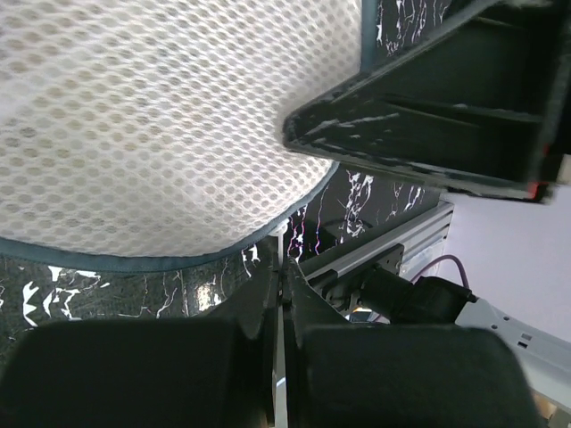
depth from camera for the surface at (x=479, y=71) about 12.0 cm
depth from camera for the surface at (x=319, y=160) about 16.3 cm
depth from camera for the surface at (x=235, y=276) about 33.7 cm
depth from camera for the surface at (x=478, y=277) about 71.9 cm
depth from camera for the surface at (x=326, y=212) about 40.9 cm
depth from camera for the surface at (x=265, y=249) about 35.4 cm
what's the real distance the surface at (x=265, y=249) to the surface at (x=235, y=276) about 4.1 cm
